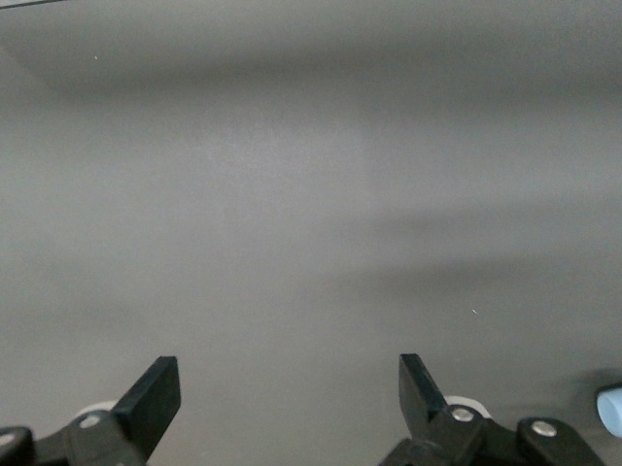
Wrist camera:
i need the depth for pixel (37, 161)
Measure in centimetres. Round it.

54 centimetres.

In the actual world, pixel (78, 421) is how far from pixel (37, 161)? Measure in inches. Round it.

23 inches.

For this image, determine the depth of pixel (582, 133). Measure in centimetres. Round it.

47 centimetres.

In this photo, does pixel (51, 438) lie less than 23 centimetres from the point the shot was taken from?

Yes.

